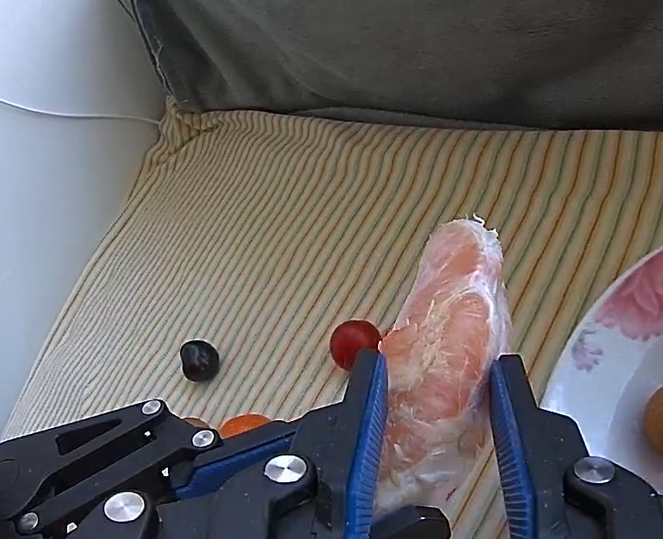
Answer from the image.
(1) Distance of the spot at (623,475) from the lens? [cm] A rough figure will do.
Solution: It's 7 cm away.
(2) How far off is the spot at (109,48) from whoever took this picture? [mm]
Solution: 452 mm or so.
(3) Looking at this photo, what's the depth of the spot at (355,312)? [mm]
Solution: 278 mm.
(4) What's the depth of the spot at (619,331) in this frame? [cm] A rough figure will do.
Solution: It's roughly 17 cm from the lens.
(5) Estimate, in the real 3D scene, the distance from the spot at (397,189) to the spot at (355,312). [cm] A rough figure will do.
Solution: It's about 8 cm.
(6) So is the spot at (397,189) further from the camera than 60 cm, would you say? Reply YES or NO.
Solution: NO
